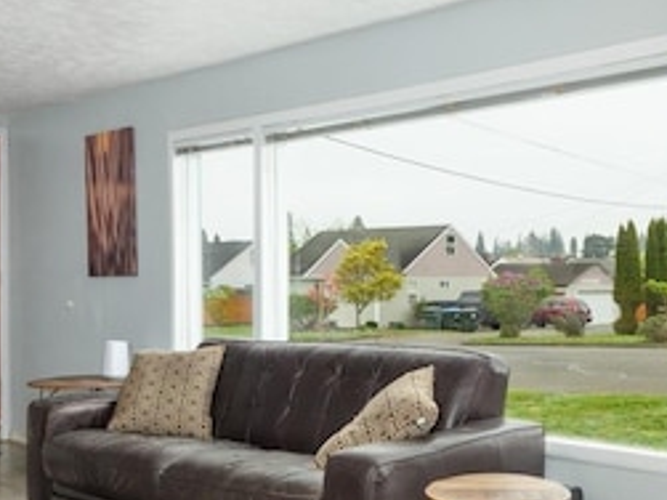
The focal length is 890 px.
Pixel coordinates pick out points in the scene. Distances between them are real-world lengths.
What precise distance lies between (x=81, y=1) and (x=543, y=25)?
199 cm

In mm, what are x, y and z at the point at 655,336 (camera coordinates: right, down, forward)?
(1270, 339, 3374)

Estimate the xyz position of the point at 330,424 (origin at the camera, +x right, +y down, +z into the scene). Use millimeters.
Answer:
(-4, 735, 3715)

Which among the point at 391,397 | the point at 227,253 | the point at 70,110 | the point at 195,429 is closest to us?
the point at 391,397

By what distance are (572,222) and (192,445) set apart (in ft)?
6.10

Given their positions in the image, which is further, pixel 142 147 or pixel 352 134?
pixel 142 147

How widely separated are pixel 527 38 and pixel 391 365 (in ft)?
4.78

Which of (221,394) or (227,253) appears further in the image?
(227,253)

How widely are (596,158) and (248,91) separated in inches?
83.6

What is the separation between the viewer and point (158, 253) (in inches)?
221

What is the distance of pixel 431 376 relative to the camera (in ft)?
11.1

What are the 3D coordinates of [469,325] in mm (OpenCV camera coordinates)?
(643, 358, 4118)

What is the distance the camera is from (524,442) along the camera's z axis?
10.6ft

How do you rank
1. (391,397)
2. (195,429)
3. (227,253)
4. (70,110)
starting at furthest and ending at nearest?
(70,110)
(227,253)
(195,429)
(391,397)

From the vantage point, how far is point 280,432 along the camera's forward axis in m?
3.89

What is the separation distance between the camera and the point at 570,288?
3707mm

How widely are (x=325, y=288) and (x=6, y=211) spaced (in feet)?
10.3

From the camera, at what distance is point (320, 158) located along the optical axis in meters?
4.80

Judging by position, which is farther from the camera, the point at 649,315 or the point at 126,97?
the point at 126,97

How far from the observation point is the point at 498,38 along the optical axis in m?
3.79

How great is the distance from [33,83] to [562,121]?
3475 millimetres

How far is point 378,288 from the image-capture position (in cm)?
458

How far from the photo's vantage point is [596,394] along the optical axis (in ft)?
11.6
